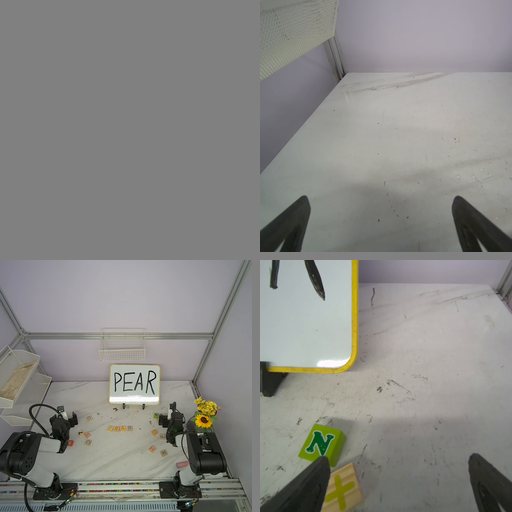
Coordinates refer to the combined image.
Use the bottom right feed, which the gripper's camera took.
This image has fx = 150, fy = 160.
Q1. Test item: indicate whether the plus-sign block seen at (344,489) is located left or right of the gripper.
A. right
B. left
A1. B

